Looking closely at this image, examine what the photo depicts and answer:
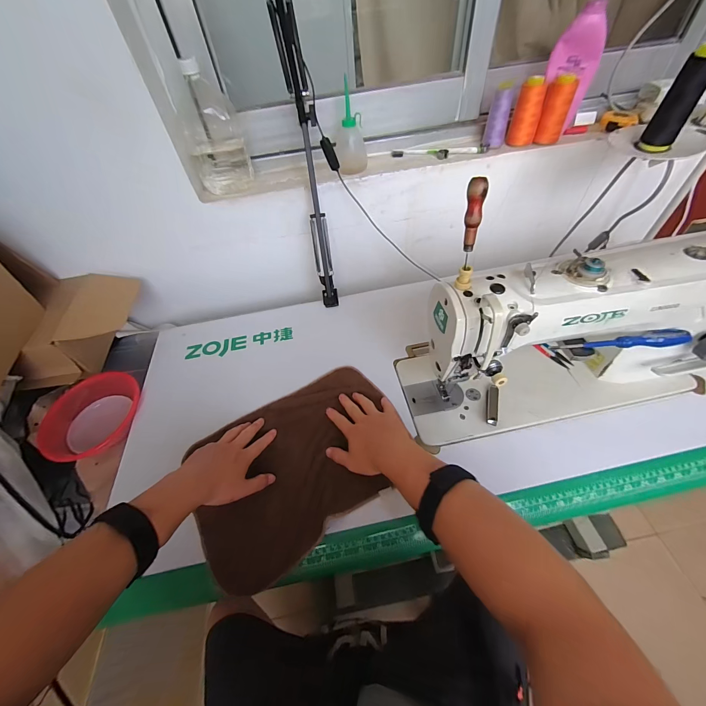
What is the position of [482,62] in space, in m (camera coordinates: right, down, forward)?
(0.246, -0.553, 0.589)

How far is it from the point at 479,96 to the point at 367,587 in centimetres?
124.4

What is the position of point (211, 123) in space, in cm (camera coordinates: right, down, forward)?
(-27.1, -44.0, 59.1)

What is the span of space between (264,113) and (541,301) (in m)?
0.652

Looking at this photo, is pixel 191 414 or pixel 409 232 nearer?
pixel 191 414

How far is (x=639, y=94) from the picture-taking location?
657mm

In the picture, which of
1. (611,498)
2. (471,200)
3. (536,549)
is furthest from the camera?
(611,498)

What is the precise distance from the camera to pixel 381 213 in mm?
704

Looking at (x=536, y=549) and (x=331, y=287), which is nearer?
(x=536, y=549)

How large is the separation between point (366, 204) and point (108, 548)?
685 millimetres

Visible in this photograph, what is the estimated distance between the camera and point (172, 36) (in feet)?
1.658

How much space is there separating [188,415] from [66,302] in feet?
1.201

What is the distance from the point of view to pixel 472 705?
1.371 ft

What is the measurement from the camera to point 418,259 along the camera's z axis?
0.811 m

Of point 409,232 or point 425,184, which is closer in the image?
point 425,184

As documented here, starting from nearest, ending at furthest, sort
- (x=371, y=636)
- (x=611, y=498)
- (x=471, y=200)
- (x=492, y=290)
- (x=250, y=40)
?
(x=471, y=200) → (x=492, y=290) → (x=611, y=498) → (x=371, y=636) → (x=250, y=40)

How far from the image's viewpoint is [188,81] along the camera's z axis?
537 mm

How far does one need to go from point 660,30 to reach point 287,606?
1561 millimetres

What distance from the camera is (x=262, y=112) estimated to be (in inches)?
24.98

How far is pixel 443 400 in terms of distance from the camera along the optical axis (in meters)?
0.526

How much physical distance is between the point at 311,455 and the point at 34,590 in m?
0.305

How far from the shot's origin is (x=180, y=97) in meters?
0.552

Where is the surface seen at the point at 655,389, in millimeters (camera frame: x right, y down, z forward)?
(489, 59, 500)
